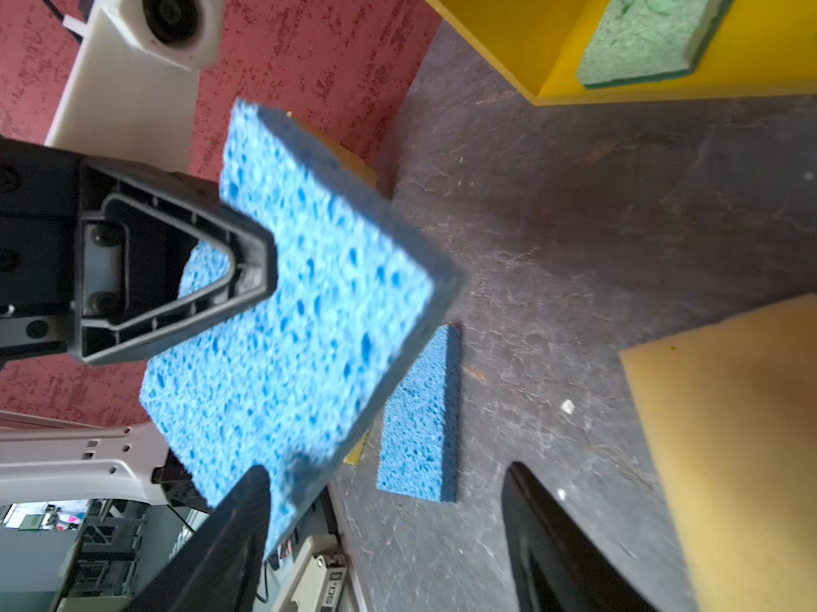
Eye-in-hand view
If the gripper's lateral error is its position minus the pale green sponge at column 666, row 5's, with leftward positive in the camera view, is that error negative or positive?
a) positive b) negative
Answer: a)
Consider two statements: the pale green sponge at column 666, row 5 is to the right of the blue sponge at column 273, row 389, and the pale green sponge at column 666, row 5 is to the left of the blue sponge at column 273, row 389. Which statement holds, the first claim or the second claim?
a) the first claim b) the second claim
Answer: a)
Sorting detections by x descending, would the blue sponge at column 273, row 389 come before or after an object sitting exactly at the image centre?
a) after b) before
Answer: a)
